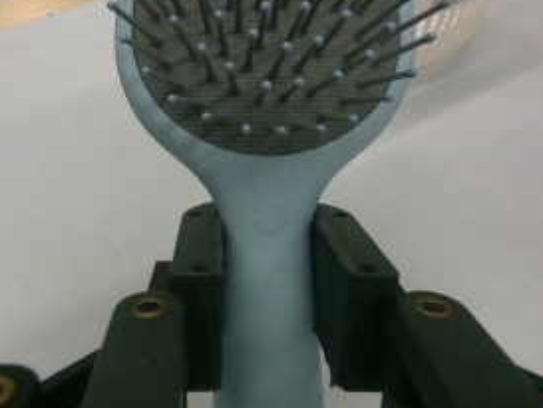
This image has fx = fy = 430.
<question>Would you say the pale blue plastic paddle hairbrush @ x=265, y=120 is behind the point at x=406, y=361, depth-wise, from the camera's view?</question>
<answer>yes</answer>
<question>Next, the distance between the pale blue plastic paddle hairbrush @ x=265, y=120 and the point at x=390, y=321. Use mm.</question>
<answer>Somewhere around 46 millimeters.</answer>
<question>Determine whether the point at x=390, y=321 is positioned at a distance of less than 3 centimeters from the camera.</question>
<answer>no</answer>
